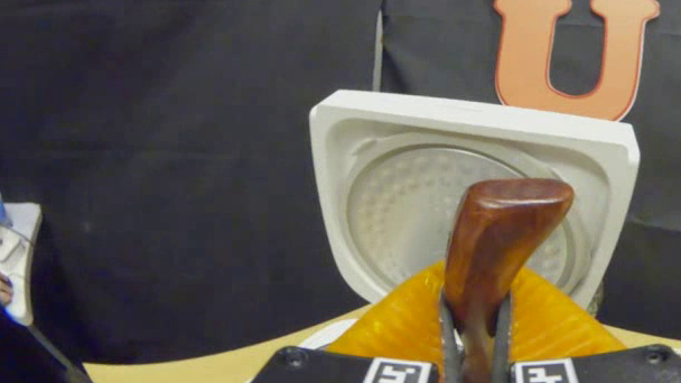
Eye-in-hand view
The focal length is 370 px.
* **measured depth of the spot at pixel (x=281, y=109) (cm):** 77
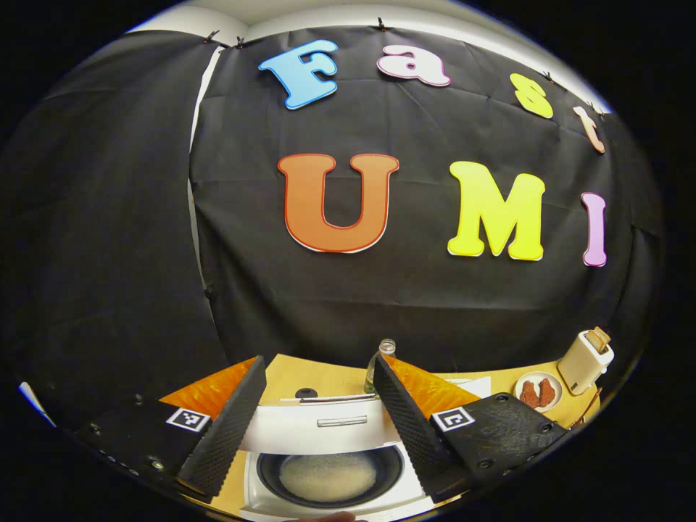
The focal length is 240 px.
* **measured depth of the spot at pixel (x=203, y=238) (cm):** 60
